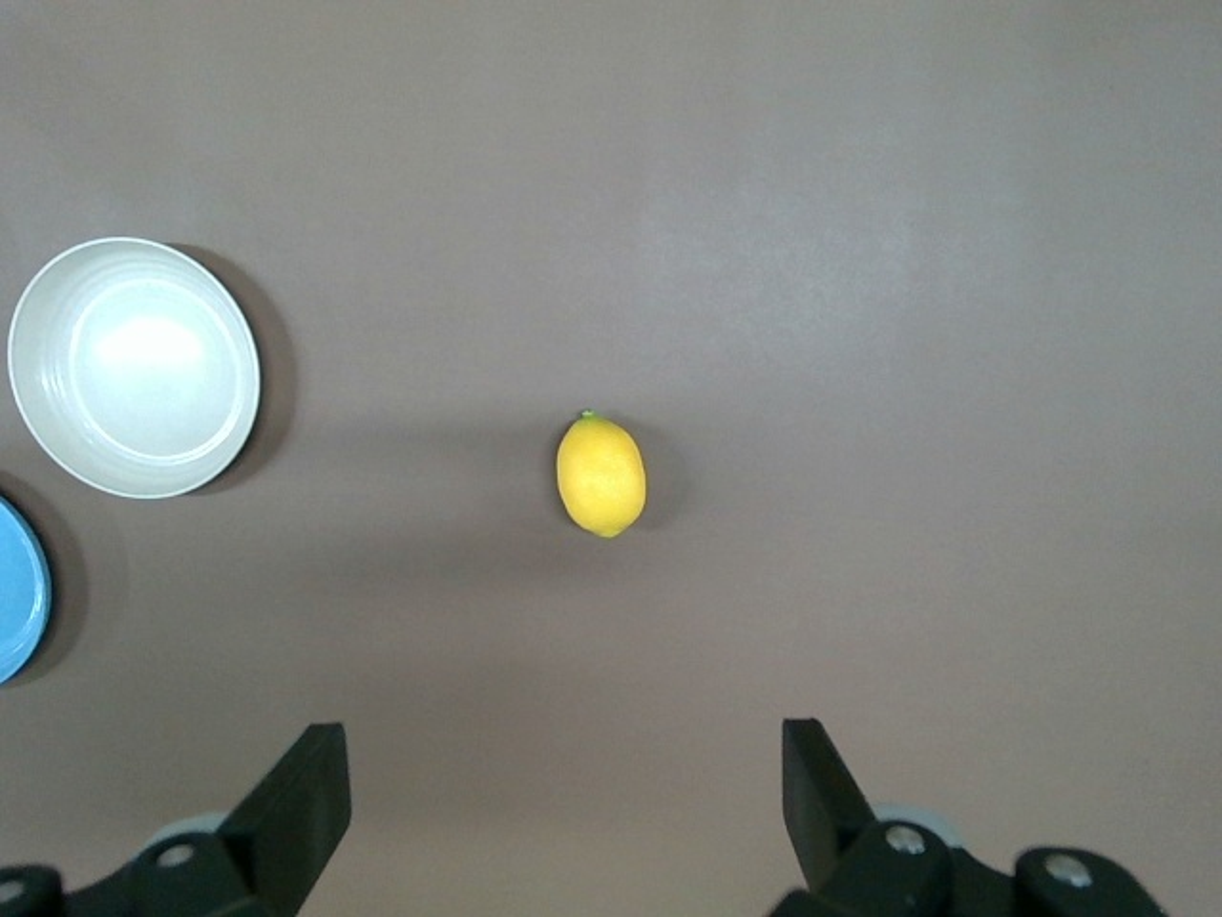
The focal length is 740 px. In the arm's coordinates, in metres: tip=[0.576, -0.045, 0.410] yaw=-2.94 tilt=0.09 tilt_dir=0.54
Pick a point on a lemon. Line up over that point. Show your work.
Lemon: pixel (600, 469)
Spot straight below the gripper: (637, 471)
Gap right in the image ≈ -0.026 m
Gap up in the image ≈ 0.003 m
Image right, in the arm's axes = (cos(yaw), sin(yaw)) = (cos(-2.94), sin(-2.94)) = (-0.980, -0.200)
Image up, in the arm's axes = (-sin(yaw), cos(yaw)) = (0.200, -0.980)
Move = gap right × image right + gap up × image up = -0.026 × (-0.980, -0.200) + 0.003 × (0.200, -0.980) = (0.026, 0.002) m
New position = tip + move = (0.576, -0.045) + (0.026, 0.002) = (0.602, -0.043) m
Length of the move = √(0.026² + 0.002²) = 0.026 m
Lined up before moving (within 0.02 m)? 0.026 ≥ 0.02, so no
